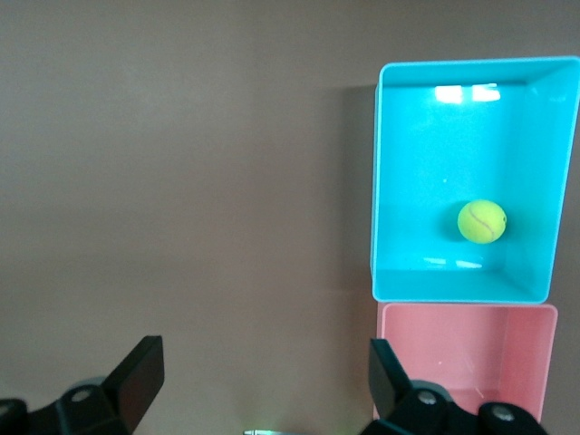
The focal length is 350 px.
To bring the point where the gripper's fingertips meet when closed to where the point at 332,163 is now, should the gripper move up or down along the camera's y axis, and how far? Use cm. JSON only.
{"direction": "up", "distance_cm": 14.8}

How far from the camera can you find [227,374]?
661mm

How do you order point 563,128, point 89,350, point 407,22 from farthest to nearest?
1. point 89,350
2. point 407,22
3. point 563,128

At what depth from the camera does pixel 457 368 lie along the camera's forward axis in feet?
2.022

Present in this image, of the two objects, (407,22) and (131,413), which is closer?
(131,413)

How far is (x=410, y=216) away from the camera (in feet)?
1.868

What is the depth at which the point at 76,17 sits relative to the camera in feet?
1.770

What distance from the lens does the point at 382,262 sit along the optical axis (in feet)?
1.939

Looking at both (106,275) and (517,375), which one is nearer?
(517,375)

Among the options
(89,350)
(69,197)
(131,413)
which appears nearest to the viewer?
(131,413)

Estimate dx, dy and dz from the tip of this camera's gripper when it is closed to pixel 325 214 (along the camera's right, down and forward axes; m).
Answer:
(0.066, -0.067, 0.413)

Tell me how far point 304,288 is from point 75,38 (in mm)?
548

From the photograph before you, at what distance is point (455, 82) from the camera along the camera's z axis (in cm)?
50.3

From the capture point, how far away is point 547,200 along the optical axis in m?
0.468

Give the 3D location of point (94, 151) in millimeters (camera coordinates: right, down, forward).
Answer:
(-332, -113, 585)

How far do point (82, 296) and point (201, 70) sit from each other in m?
0.465

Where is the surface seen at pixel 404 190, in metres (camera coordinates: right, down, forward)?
(0.180, -0.045, 0.561)

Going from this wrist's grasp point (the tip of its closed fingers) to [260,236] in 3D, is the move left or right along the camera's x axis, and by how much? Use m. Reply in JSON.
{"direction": "left", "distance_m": 0.043}

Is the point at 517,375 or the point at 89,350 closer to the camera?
the point at 517,375

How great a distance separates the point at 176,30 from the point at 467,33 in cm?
43.1

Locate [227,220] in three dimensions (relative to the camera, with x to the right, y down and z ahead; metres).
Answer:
(-0.110, 0.003, 0.593)

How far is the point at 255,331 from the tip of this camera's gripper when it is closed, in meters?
0.496

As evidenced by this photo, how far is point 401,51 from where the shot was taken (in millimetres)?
513

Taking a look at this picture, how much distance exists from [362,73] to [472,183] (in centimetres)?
24.3

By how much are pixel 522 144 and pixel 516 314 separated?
0.273 metres

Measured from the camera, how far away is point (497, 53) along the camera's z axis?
1.650 feet

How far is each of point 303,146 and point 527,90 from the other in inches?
13.34
